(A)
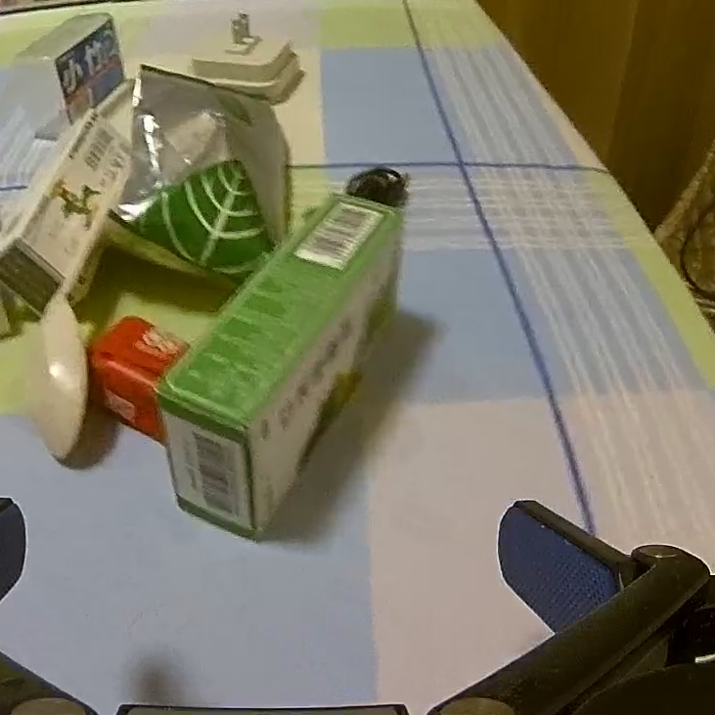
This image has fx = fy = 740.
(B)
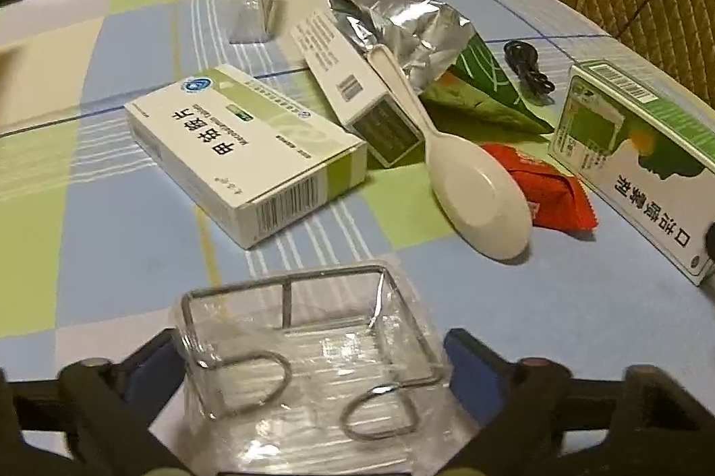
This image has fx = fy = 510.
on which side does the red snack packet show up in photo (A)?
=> Left
